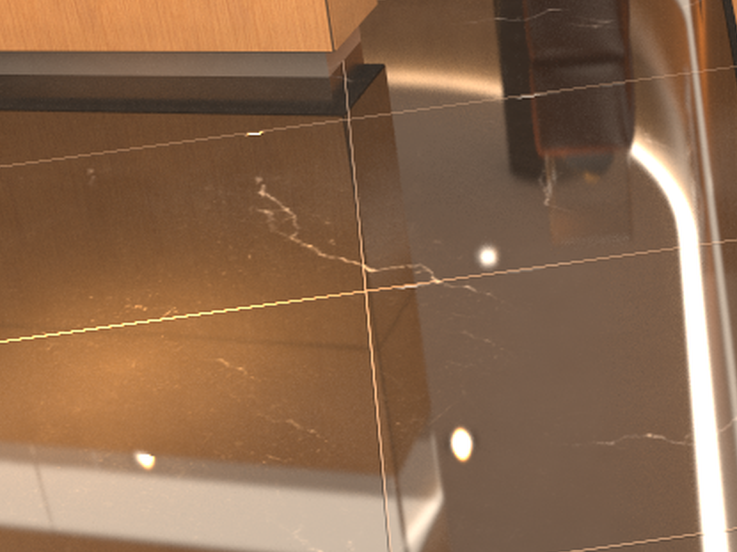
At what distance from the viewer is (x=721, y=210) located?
12.1 feet

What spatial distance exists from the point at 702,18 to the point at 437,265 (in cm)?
163

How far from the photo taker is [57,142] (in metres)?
4.57

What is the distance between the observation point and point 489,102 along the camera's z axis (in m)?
4.42

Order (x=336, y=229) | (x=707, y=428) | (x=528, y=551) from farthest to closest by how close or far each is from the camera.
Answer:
1. (x=336, y=229)
2. (x=707, y=428)
3. (x=528, y=551)

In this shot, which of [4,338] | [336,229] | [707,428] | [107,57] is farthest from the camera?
[107,57]

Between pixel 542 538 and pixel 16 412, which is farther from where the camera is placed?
pixel 16 412

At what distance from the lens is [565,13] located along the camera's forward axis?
4973 mm

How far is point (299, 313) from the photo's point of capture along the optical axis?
3.52 metres

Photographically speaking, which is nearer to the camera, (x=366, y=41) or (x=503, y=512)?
(x=503, y=512)

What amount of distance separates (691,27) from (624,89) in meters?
0.50

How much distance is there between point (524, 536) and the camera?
108 inches

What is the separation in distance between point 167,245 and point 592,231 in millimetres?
1042

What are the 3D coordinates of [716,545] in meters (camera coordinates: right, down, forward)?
(0.59, 0.45, 2.65)

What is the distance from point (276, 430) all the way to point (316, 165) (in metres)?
1.23

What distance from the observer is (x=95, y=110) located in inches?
187

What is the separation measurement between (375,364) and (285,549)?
23.6 inches

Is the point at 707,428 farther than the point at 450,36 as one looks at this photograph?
No

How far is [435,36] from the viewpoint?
4938 millimetres

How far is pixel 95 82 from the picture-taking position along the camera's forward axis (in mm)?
4956

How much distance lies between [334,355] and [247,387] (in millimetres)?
200

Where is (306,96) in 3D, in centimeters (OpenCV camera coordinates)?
(-18, -53, 463)

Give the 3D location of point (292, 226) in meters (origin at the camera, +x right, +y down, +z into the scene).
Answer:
(-0.19, -0.12, 3.90)
